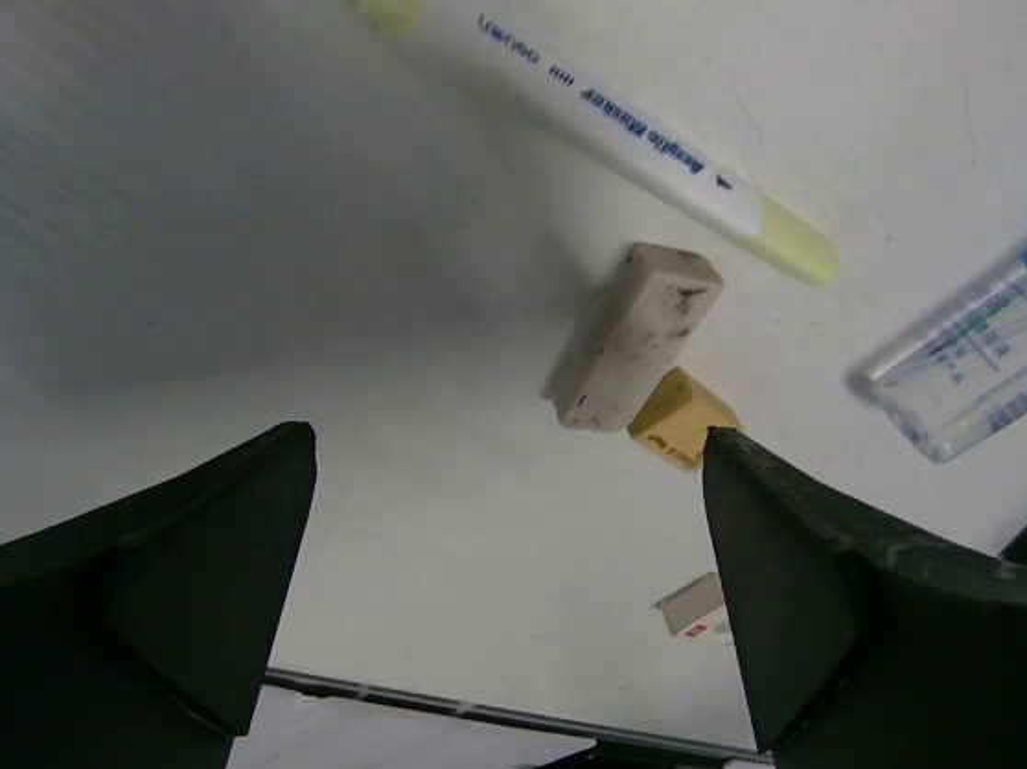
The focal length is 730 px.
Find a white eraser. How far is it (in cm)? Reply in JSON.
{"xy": [661, 295], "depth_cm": 16.5}
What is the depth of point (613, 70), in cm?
13.4
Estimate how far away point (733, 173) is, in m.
0.157
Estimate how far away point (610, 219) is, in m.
0.159
